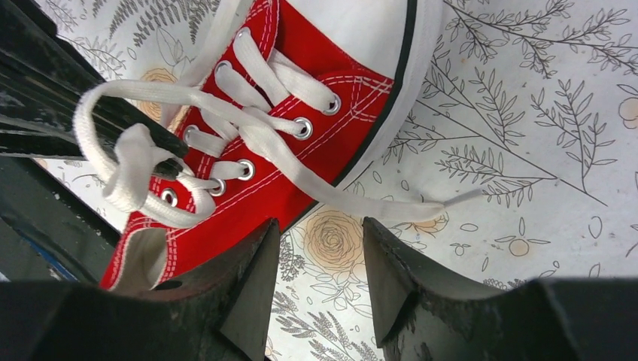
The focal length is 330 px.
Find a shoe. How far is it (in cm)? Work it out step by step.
Location: (311, 67)
Endpoints: (89, 161), (411, 106)
Apparent span = √((411 − 89)² + (161 − 106)²) = 327 px
Real span ≈ 12.4 cm
Distance from the camera = focal length × real span ÷ apparent span = 330 × 12.4 ÷ 327 = 12.5 cm
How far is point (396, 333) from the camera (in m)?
0.081
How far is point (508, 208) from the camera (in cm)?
16.3
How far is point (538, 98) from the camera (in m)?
0.149
